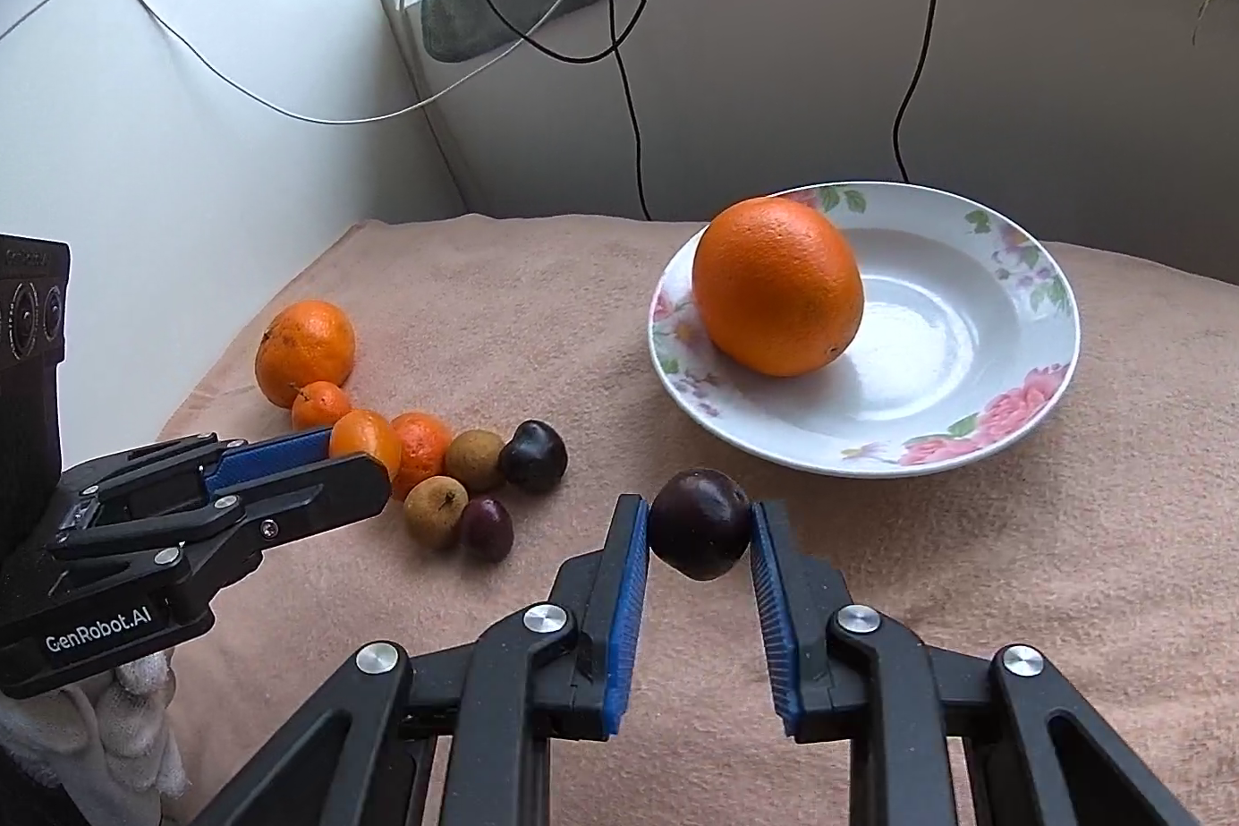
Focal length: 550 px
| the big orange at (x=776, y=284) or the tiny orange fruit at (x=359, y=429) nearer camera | tiny orange fruit |
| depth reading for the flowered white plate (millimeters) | 211 |
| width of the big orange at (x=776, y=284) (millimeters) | 62 |
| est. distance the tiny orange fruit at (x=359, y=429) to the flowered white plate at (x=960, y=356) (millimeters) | 223 |
